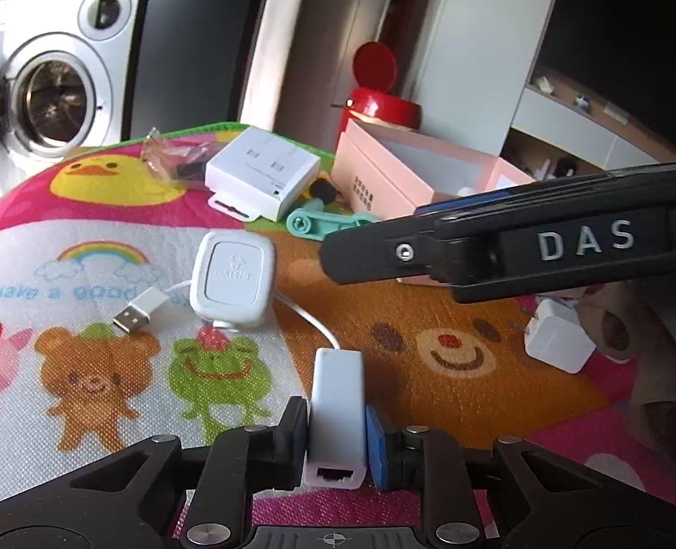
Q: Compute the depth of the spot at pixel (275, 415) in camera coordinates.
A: Around 16.6 cm.
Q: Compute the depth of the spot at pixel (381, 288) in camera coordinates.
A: Around 27.4 cm.
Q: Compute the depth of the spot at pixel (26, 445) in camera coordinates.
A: Around 11.2 cm.
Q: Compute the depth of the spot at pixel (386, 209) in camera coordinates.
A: Around 30.8 cm.
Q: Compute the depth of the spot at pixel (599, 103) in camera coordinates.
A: Around 170.1 cm.
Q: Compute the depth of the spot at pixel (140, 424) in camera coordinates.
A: Around 13.9 cm.
